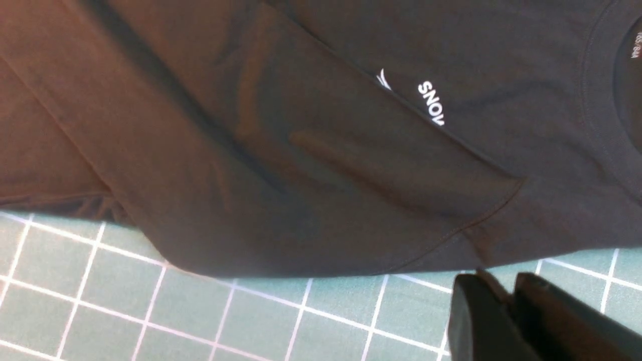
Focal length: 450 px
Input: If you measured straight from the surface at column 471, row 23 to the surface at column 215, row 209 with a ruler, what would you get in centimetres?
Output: The vector from the surface at column 471, row 23 to the surface at column 215, row 209 has a length of 21.8 centimetres.
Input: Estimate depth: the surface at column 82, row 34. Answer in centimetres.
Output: The distance between the lens and the surface at column 82, row 34 is 30.8 centimetres.
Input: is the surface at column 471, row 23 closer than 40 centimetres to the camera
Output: yep
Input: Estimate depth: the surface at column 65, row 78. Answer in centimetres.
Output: The estimated depth of the surface at column 65, row 78 from the camera is 30.7 centimetres.
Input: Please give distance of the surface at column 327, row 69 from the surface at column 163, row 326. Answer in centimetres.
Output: Measured point to point, the surface at column 327, row 69 and the surface at column 163, row 326 are 20.6 centimetres apart.
